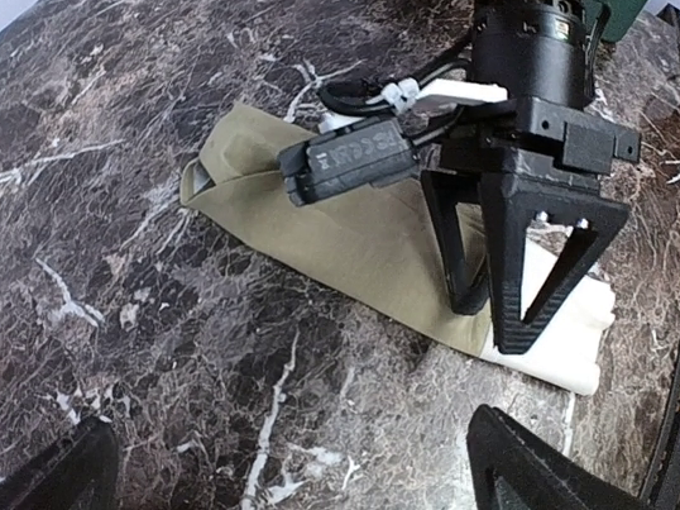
The cloth at (x=365, y=242) is positioned to the gripper's right.
The approach depth from the fingertips to the cloth at (x=365, y=242) is about 0.157 m.
